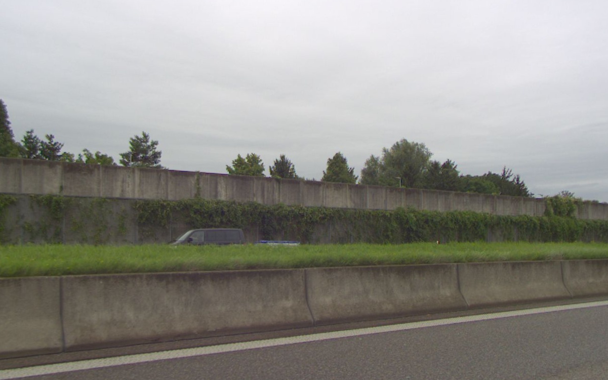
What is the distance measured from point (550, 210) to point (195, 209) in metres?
48.8

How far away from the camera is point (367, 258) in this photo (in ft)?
28.0

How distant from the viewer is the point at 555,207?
221 feet

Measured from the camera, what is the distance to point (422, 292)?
897cm

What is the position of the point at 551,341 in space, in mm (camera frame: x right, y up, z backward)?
(3183, -1897, -6734)

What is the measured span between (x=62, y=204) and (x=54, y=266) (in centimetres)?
2922

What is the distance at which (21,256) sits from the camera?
20.4 feet

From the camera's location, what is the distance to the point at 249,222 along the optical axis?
40.1 metres

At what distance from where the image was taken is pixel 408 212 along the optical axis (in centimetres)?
5007

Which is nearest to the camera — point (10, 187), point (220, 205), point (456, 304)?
point (456, 304)

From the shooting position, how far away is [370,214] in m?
48.0

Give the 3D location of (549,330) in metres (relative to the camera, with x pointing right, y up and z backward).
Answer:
(3.53, -1.97, -7.52)

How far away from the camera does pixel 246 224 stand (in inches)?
1573

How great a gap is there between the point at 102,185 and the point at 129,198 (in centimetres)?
199

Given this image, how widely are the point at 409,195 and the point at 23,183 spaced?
35810 mm

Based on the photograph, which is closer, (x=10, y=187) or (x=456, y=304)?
(x=456, y=304)

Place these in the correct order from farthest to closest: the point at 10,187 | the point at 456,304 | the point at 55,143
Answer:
1. the point at 55,143
2. the point at 10,187
3. the point at 456,304

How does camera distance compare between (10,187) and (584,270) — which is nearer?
(584,270)

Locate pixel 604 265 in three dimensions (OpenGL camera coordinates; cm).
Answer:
(728, -180, -1293)

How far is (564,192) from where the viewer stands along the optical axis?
69.4m

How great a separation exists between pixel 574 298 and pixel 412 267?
4.07m

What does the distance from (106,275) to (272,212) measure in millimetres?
35510

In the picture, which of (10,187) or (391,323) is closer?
(391,323)
